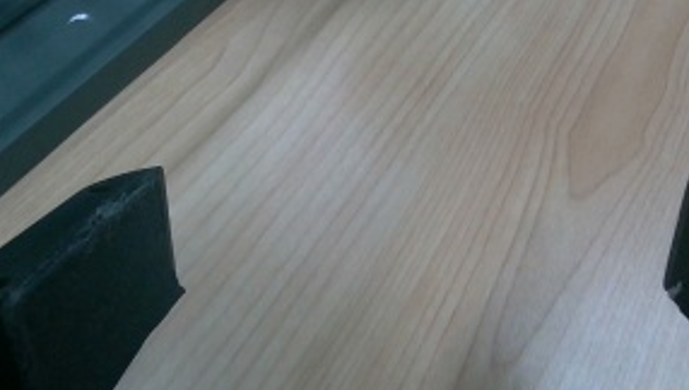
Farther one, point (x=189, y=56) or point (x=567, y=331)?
point (x=189, y=56)

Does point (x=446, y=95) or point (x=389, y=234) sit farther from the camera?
point (x=446, y=95)

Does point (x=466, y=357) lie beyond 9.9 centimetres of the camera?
yes

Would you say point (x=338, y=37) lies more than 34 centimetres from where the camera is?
no

